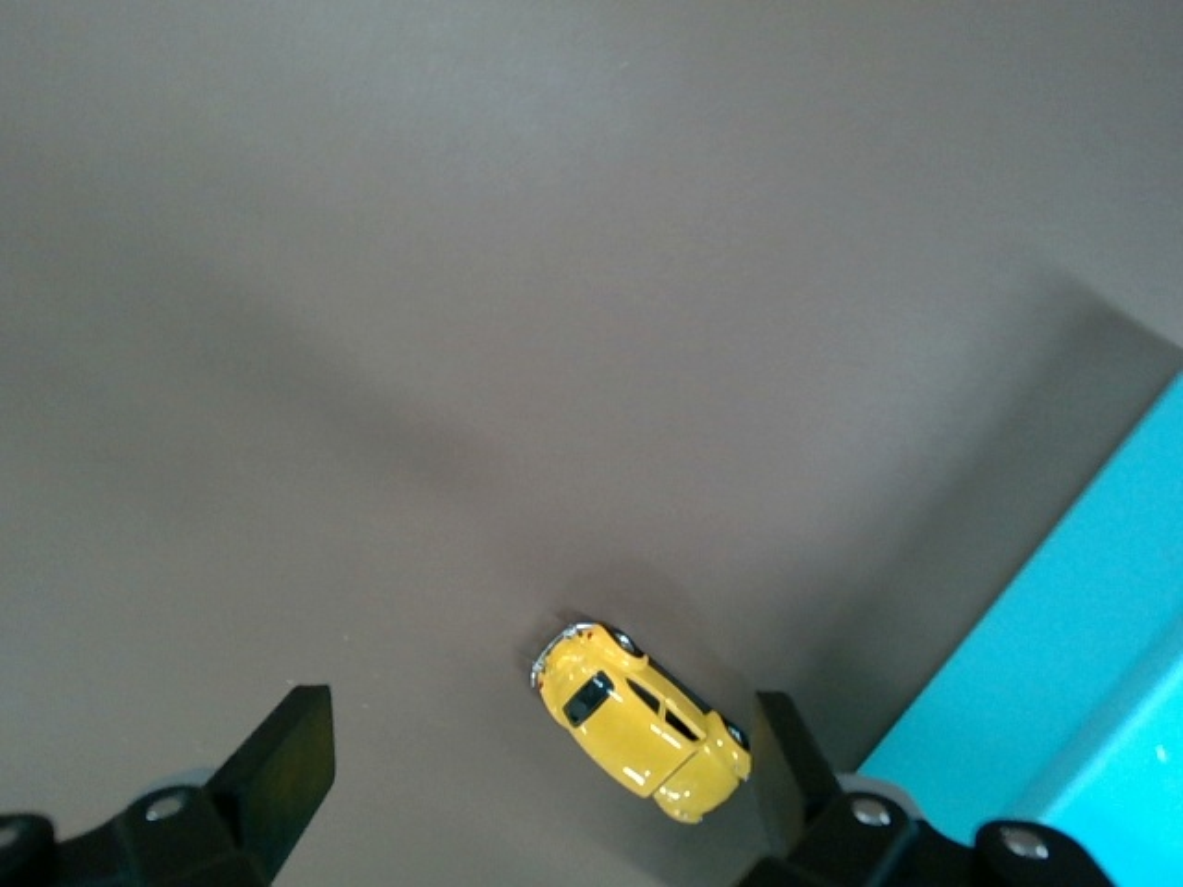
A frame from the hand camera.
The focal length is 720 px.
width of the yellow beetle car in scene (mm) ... 49
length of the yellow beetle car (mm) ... 107
